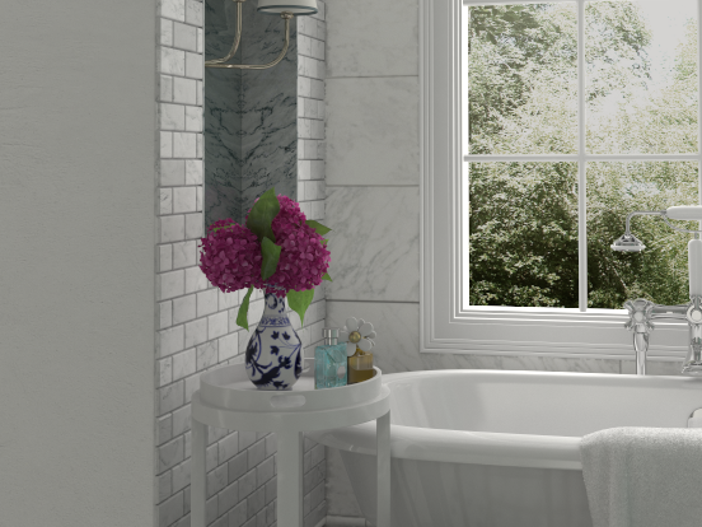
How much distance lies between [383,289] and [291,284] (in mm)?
1262

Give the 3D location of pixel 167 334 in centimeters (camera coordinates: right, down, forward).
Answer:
(-43, 16, 275)

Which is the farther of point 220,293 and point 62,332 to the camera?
point 220,293

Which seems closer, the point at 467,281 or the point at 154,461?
the point at 154,461

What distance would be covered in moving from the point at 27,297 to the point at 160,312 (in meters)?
0.35

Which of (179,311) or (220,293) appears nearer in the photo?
(179,311)

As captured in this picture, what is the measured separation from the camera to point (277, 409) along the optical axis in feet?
8.02

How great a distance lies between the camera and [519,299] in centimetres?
880

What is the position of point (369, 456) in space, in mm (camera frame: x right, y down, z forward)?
(48, 465, 2827)

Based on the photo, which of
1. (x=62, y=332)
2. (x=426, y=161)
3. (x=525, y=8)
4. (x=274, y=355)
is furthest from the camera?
(x=525, y=8)

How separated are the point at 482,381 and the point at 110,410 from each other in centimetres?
117

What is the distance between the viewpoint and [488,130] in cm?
876

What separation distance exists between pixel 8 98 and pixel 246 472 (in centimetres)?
122

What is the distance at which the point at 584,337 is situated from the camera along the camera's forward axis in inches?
142

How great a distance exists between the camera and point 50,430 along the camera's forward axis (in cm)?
282

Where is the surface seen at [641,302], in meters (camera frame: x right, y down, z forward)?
(0.87, 0.12, 3.37)

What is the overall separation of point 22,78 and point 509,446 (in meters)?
1.45

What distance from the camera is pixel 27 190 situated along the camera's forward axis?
2783 millimetres

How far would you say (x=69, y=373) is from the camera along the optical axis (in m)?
2.79

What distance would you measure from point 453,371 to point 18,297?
1.31 meters

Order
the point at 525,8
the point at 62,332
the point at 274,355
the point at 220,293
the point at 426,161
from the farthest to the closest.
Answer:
1. the point at 525,8
2. the point at 426,161
3. the point at 220,293
4. the point at 62,332
5. the point at 274,355

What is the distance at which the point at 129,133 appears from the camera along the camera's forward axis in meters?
2.69

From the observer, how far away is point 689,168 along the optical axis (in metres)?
8.33
